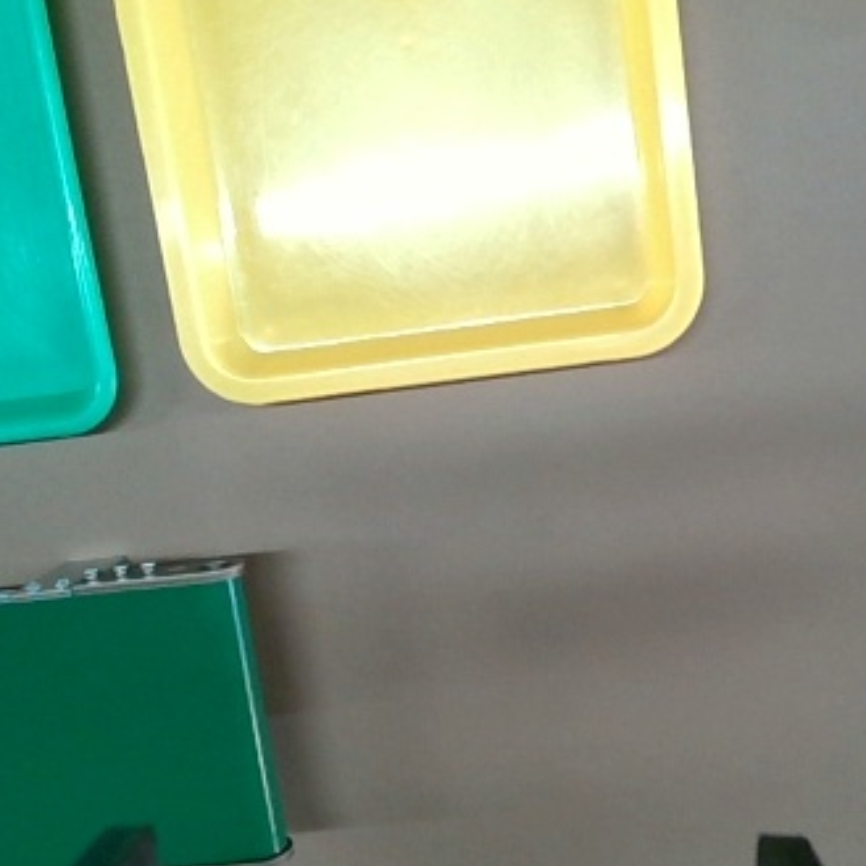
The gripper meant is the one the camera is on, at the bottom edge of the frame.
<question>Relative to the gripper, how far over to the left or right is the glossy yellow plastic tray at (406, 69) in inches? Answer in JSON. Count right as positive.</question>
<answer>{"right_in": -1.9}</answer>
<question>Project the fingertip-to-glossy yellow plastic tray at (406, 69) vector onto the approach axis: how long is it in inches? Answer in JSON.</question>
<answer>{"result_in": 14.8}</answer>
